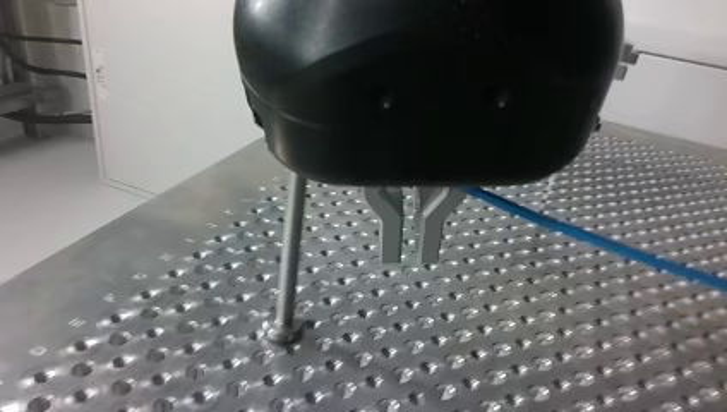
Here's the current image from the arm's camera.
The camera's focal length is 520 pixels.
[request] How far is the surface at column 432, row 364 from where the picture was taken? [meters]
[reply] 0.247
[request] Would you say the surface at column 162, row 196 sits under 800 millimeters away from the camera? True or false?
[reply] true
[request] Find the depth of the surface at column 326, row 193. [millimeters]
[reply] 381
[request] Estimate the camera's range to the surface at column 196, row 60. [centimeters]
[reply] 134.1
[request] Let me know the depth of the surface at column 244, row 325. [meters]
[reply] 0.251
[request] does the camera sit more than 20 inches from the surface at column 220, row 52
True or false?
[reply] true
